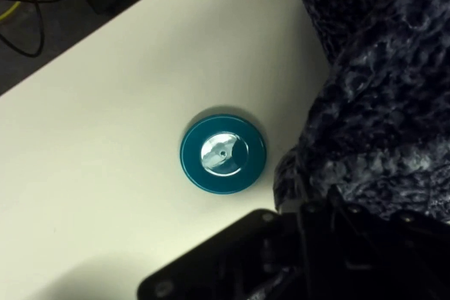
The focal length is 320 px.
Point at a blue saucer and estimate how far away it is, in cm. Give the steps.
Pixel: (223, 151)
Opposite edges: (180, 154), (266, 154)
Apparent span = 266 − 180 = 86 px
Real span ≈ 10.0 cm
Distance from the camera = focal length × real span ÷ apparent span = 320 × 10.0 ÷ 86 = 37.2 cm
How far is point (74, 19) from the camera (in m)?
1.034
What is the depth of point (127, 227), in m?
0.396
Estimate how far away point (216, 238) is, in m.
0.108
